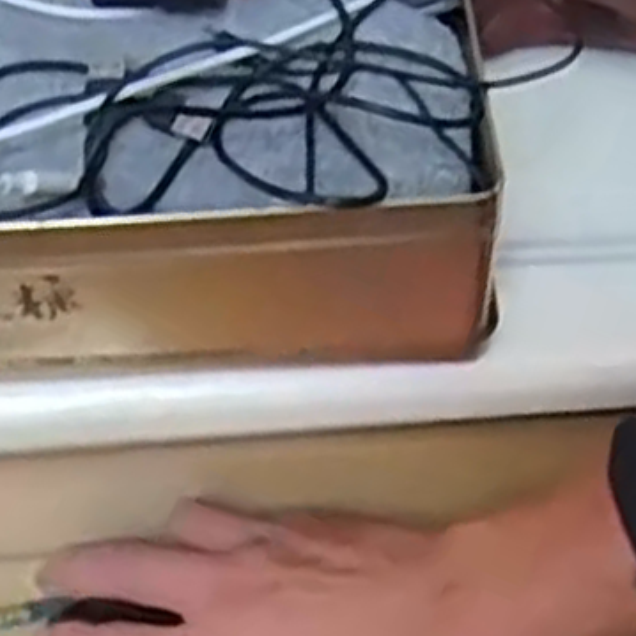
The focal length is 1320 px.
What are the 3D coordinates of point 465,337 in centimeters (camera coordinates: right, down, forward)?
(4.8, 0.6, 43.3)

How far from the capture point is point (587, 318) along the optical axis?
460 millimetres

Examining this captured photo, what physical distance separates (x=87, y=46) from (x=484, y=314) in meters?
0.166

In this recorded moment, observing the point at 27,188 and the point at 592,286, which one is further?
the point at 592,286

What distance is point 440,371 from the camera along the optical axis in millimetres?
448

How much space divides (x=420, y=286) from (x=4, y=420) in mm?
145

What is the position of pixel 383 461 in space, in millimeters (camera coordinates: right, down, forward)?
(28, 60, 560)

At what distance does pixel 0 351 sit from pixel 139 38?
0.399 ft

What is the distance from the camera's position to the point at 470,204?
396mm

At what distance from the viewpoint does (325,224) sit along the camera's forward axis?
0.389 m

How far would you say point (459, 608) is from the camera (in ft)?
1.391

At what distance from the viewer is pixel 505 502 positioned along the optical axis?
1.845 feet

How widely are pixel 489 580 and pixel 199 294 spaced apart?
0.127 m

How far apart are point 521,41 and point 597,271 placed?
14.4 centimetres

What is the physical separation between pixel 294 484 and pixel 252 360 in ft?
0.450

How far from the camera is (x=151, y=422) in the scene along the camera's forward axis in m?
0.449

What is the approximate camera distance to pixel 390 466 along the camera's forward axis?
56.0cm

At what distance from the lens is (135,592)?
48.9 centimetres

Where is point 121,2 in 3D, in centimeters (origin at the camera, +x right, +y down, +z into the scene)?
(-7.0, -11.1, 46.3)

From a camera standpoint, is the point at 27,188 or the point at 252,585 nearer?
the point at 27,188
